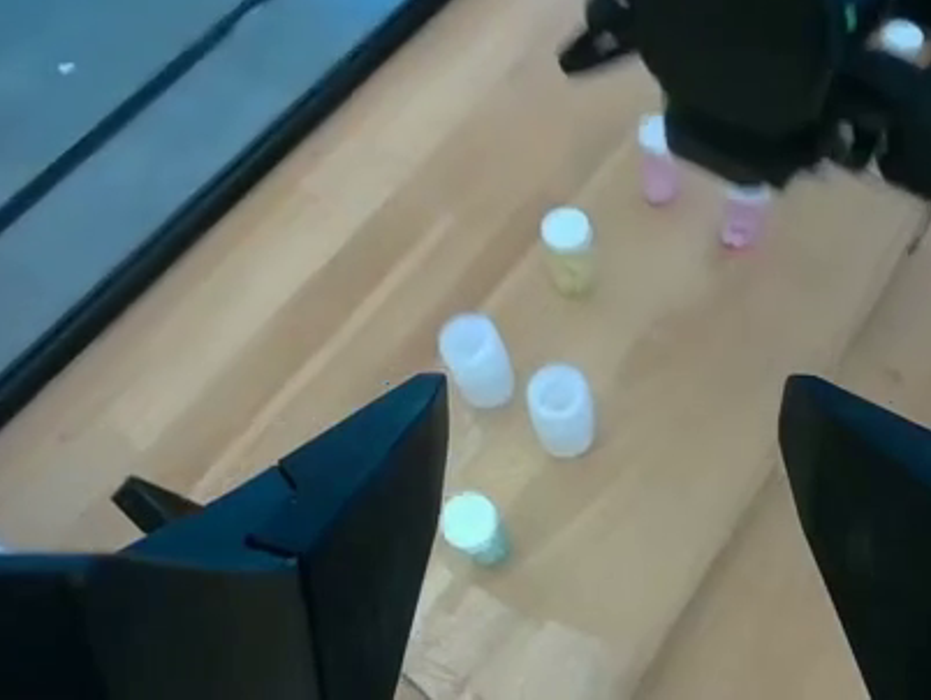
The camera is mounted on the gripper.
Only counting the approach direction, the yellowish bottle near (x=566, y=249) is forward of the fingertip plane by 12 inches.
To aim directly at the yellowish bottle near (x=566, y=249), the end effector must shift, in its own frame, down.
